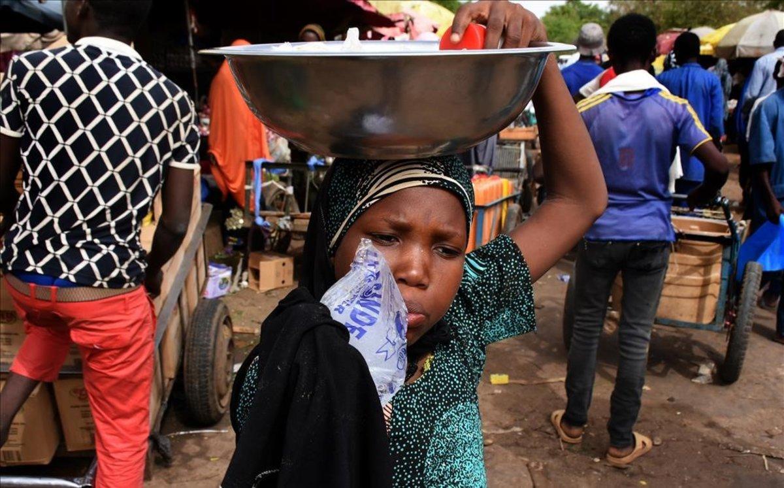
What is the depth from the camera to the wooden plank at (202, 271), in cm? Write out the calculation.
Edges: (203, 240), (203, 295)
Actual span across the line of sight ≈ 37.6 cm
Span in the image = 295 − 240 = 55 px
Focal length ≈ 620 px
Distance from the camera = focal length × actual span ÷ span in the image = 620 × 37.6 ÷ 55 = 423.9 cm
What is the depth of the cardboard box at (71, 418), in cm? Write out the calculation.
Edges: (67, 377), (83, 451)
Actual span across the line of sight ≈ 34.4 cm
Span in the image = √((83 − 67)² + (451 − 377)²) = 76 px
Distance from the camera = focal length × actual span ÷ span in the image = 620 × 34.4 ÷ 76 = 280.6 cm
